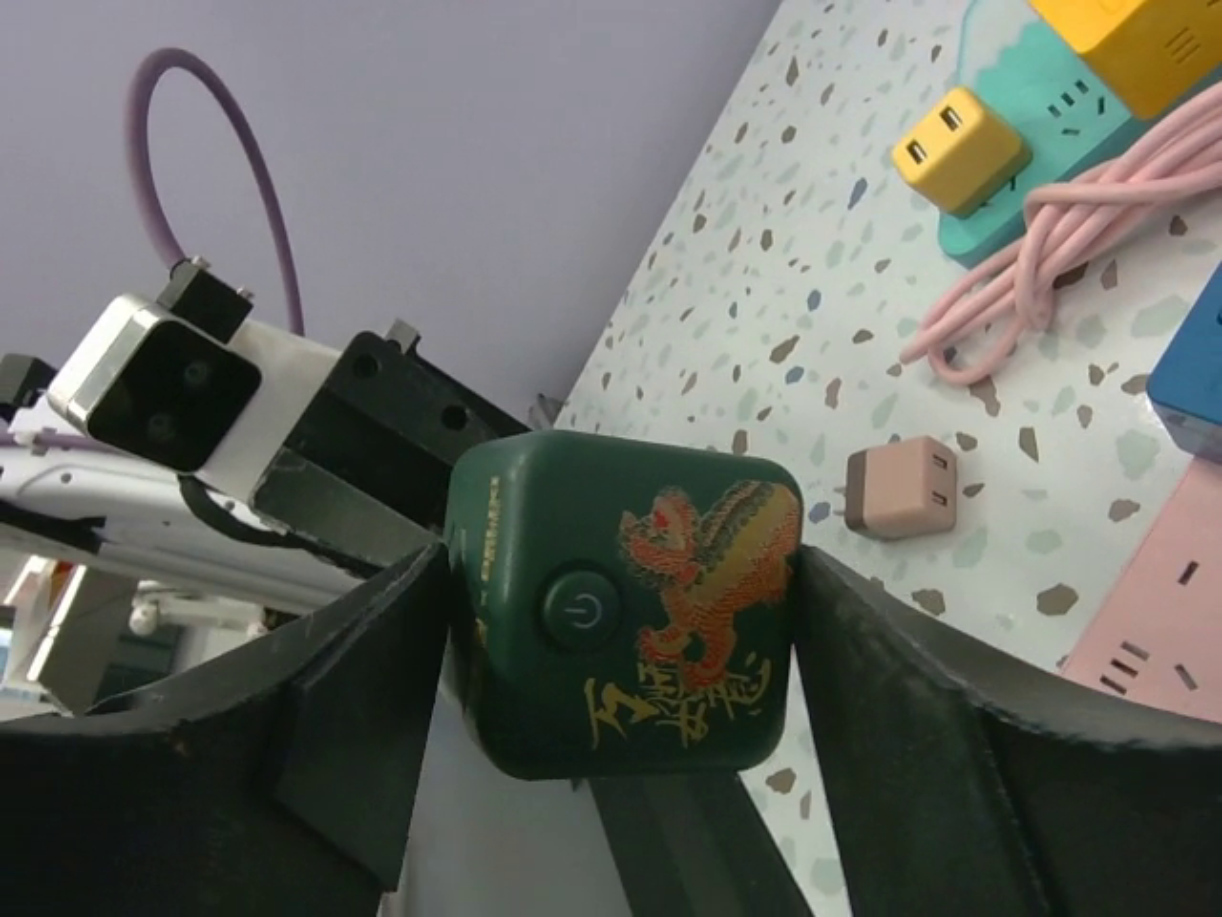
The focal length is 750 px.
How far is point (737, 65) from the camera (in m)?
0.709
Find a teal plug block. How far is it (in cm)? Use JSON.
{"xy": [1075, 125], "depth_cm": 31.5}
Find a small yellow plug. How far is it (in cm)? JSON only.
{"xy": [961, 153], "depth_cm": 31.4}
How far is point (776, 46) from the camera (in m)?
0.631
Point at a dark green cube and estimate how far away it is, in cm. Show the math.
Position in the image: (625, 568)
Edges: (623, 440), (623, 772)
Size in the image = 772 - 440 = 332 px
Real size ≈ 5.3 cm
Depth = focal length × real size / size in the image = 750 × 5.3 / 332 = 12.0 cm
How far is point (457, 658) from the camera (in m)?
0.128
